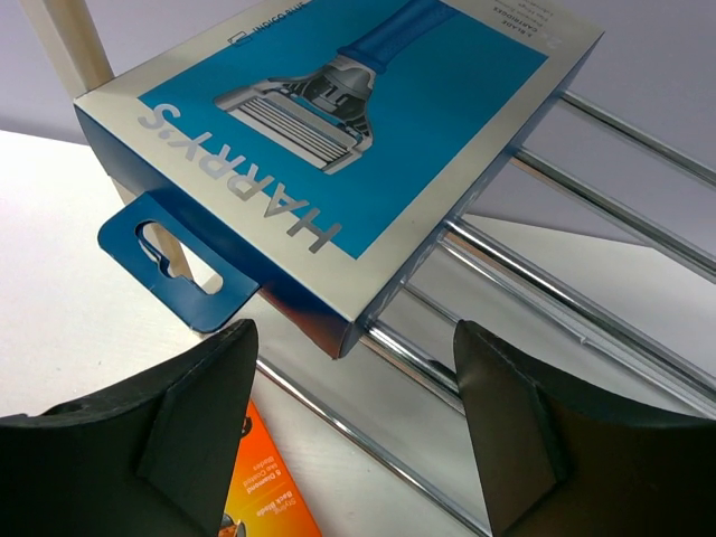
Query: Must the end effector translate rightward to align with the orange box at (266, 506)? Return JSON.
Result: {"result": false}
